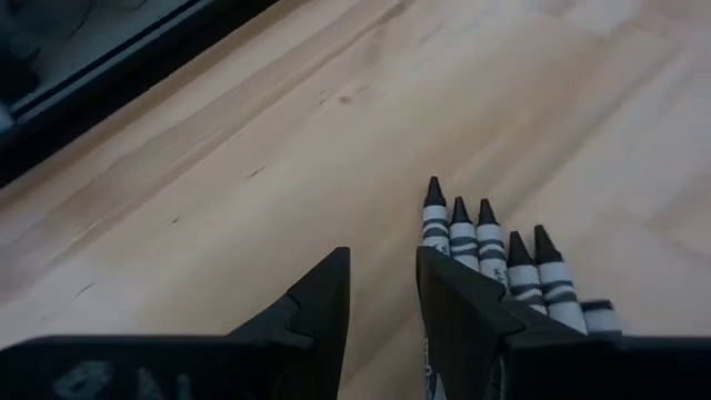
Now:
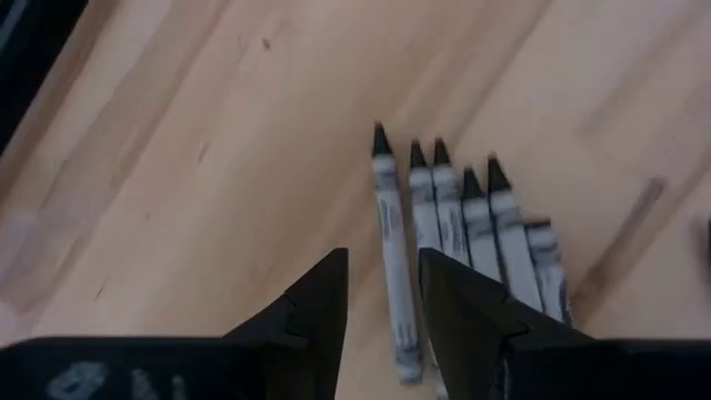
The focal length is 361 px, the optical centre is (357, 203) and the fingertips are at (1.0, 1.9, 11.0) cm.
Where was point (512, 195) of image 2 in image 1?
[564, 267]
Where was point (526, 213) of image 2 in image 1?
[582, 295]
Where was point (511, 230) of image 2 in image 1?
[564, 305]
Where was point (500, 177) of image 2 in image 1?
[549, 245]
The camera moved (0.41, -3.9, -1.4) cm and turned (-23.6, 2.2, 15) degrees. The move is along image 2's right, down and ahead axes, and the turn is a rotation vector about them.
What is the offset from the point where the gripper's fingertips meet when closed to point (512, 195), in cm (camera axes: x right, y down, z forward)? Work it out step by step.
In image 1: (564, 267)
Lens distortion: small
With the camera's turn undone = (564, 267) rotated by (23.6, -2.2, -15) degrees = (544, 62)
Disparity in y = 62 − 195 = -133 px
Pixels from centre = 62 − 203 = -141 px
Depth = (focal length × move down − pixels from centre × move ahead) ÷ disparity = (361 × (-3.9) − (-141) × (-1.4)) ÷ (-133) = (-1407.9 − 197.4) ÷ (-133) = -1605.3 ÷ (-133) = 12.1 cm
Right of the camera = (x − centre x) × depth ÷ focal length = (512 − 357) × 12.1 ÷ 361 = 5.2 cm
Down from the camera = (y − centre y) × depth ÷ focal length = (195 − 203) × 12.1 ÷ 361 = -0.3 cm
Offset = (right, down, depth) − fingertips = (5.2, -0.3, 12.1) − (1.0, 1.9, 11.0) = (4.2, -2.2, 1.1) cm
Would the fingertips close on that exact spot? no
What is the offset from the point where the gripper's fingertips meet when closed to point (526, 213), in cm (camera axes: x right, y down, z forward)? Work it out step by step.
In image 1: (582, 295)
Lens distortion: small
With the camera's turn undone = (582, 295) rotated by (23.6, -2.2, -15) degrees = (563, 86)
Disparity in y = 86 − 213 = -127 px
Pixels from centre = 86 − 203 = -117 px
Depth = (focal length × move down − pixels from centre × move ahead) ÷ disparity = (361 × (-3.9) − (-117) × (-1.4)) ÷ (-127) = (-1407.9 − 163.8) ÷ (-127) = -1571.7 ÷ (-127) = 12.4 cm
Right of the camera = (x − centre x) × depth ÷ focal length = (526 − 357) × 12.4 ÷ 361 = 5.8 cm
Down from the camera = (y − centre y) × depth ÷ focal length = (213 − 203) × 12.4 ÷ 361 = 0.3 cm
Offset = (right, down, depth) − fingertips = (5.8, 0.3, 12.4) − (1.0, 1.9, 11.0) = (4.8, -1.6, 1.4) cm
Would the fingertips close on that exact spot? no
